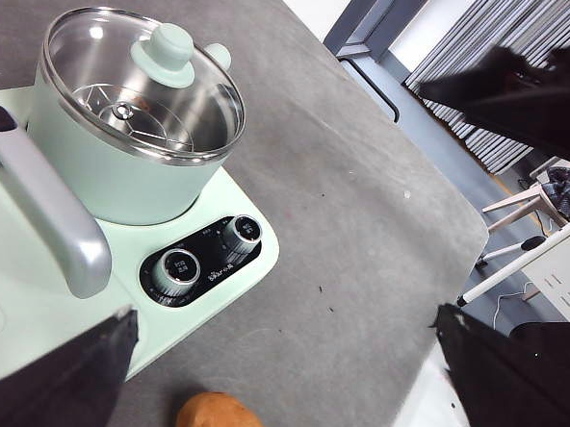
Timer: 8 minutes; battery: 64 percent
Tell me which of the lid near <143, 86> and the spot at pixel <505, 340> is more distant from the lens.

Comparing the lid near <143, 86> with the spot at pixel <505, 340>, the object at greater depth is the lid near <143, 86>.

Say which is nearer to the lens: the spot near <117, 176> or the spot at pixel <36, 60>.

Between the spot near <117, 176> and the spot at pixel <36, 60>, the one that comes first in depth is the spot near <117, 176>.

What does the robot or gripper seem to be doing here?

Possibly a kitchen or cooking task

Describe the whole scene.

A pale green cooking appliance with a lidded pot and two dials sits on a grey tabletop, with a rounded orange-brown object near the bottom edge. Dark, blurry gripper parts show at the edges of the view. Past the table there is a floor with some white furniture legs and a striped or ridged surface.

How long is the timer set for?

The timer is set for 8 minutes.

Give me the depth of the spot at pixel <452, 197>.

The spot at pixel <452, 197> has a depth from the camera of 34.4 inches.

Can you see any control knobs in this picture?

Yes, there are control knobs on the front of the appliance.

